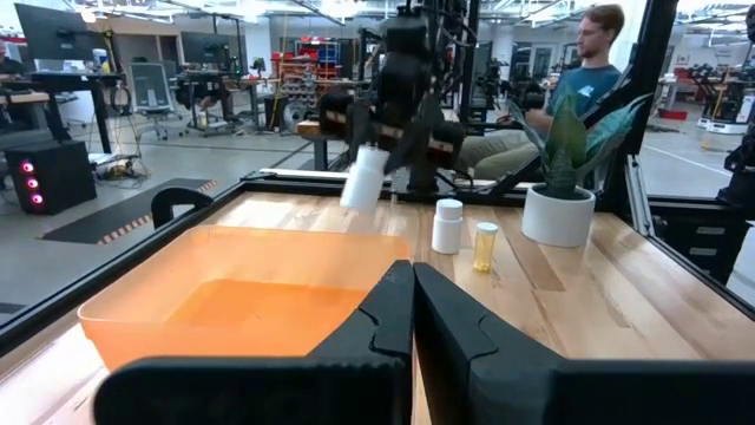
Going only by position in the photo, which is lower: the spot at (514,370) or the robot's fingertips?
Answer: the spot at (514,370)
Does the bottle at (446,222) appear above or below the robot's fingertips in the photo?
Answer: above
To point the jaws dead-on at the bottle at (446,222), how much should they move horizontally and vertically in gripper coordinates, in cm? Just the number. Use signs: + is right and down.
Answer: (8.1, 13.7)
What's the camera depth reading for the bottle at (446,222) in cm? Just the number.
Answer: 54.0
